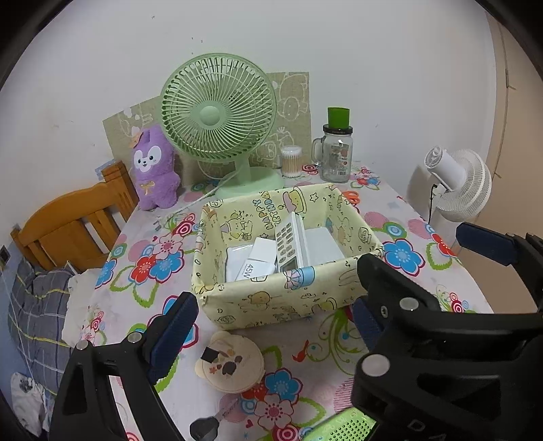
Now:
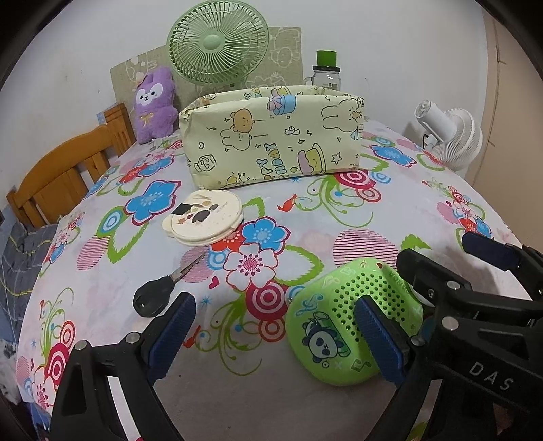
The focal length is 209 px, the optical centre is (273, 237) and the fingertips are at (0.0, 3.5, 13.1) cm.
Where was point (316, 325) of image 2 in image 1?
out of view
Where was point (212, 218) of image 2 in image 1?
[239, 372]
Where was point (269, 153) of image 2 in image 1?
[285, 310]
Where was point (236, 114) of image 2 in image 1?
[253, 296]
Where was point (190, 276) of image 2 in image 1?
[230, 418]
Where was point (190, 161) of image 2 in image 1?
[210, 318]
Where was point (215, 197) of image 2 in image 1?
[237, 346]
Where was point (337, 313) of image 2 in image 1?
out of view
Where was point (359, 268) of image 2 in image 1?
[350, 417]
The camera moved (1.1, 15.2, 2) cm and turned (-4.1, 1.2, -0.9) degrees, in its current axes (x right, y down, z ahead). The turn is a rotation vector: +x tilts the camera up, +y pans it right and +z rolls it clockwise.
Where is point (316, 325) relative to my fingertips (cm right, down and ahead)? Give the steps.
Same point in image 1: out of view, so can't triangulate
Estimated depth ≈ 11.1 cm
Right of the camera ≈ 2.4 cm
Down from the camera ≈ 5.1 cm
Offset = (right, down, depth) − fingertips = (2.4, 5.1, 11.1) − (0.0, 3.5, 13.1) = (2.4, 1.6, -2.0) cm
Between the fingers? maybe
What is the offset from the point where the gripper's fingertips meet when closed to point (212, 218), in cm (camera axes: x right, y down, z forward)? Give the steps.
Same point in image 1: (239, 372)
Lens distortion: too large to triangulate
Estimated depth ≈ 18.3 cm
Right of the camera ≈ -5.6 cm
Down from the camera ≈ -1.7 cm
Offset = (right, down, depth) − fingertips = (-5.6, -1.7, 18.3) − (0.0, 3.5, 13.1) = (-5.6, -5.2, 5.2) cm
Between the fingers? no
